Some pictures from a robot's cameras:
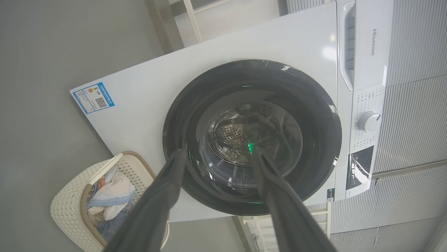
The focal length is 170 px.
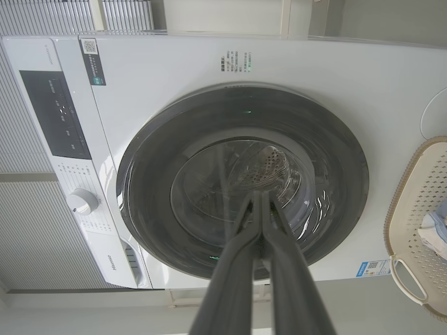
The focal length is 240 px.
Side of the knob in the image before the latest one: right.
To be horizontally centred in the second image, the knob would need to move right.
